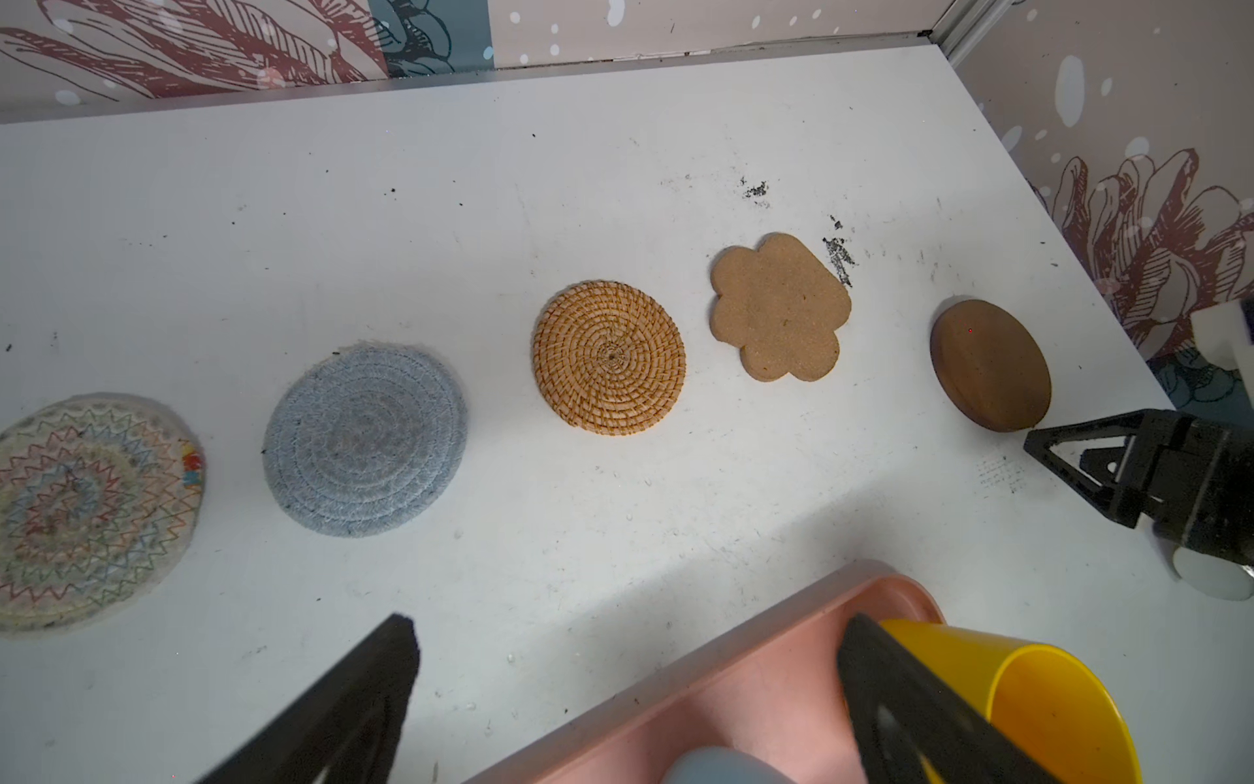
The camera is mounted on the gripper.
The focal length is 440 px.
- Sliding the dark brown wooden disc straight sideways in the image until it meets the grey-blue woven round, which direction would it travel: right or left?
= left
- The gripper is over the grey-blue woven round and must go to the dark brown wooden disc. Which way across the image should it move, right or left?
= right
